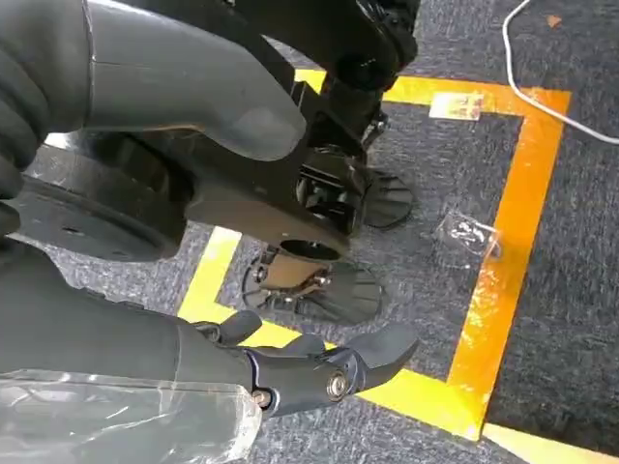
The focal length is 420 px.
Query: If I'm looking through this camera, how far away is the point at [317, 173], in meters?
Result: 0.283 meters.
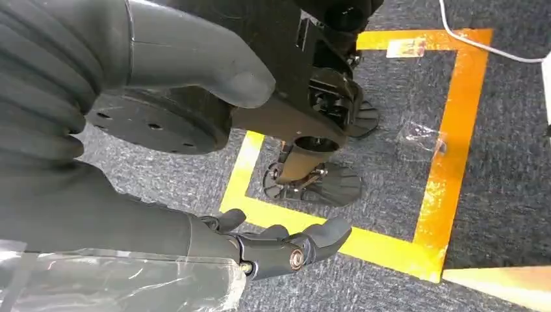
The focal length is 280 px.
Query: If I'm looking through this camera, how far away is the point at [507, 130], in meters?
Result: 0.572 meters.
